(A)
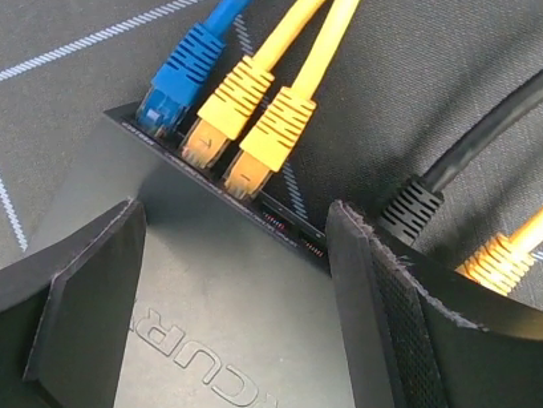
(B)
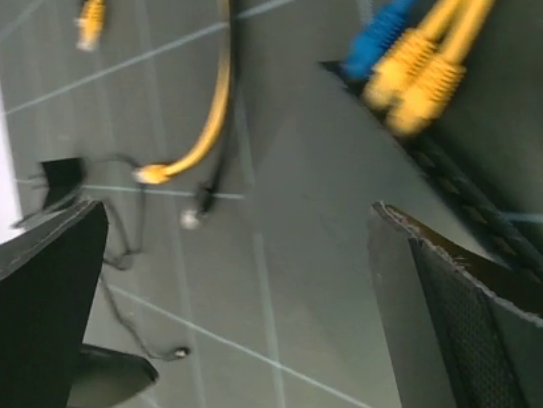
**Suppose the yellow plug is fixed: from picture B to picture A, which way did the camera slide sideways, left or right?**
right

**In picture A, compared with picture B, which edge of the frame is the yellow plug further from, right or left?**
right

